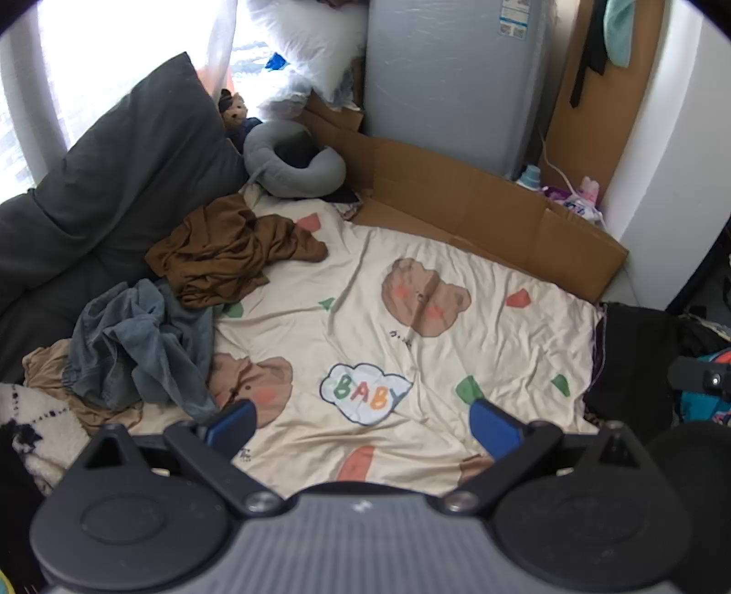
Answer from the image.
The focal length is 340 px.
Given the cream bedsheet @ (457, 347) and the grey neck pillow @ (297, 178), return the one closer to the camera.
cream bedsheet
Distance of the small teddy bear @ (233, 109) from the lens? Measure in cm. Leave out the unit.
77.9
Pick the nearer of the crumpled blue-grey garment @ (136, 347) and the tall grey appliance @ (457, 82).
crumpled blue-grey garment
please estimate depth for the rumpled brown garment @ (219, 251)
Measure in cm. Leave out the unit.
70.0
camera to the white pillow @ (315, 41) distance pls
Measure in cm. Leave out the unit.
65.4
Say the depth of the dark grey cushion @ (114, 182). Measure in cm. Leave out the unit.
54.4
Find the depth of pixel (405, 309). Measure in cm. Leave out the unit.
73.2
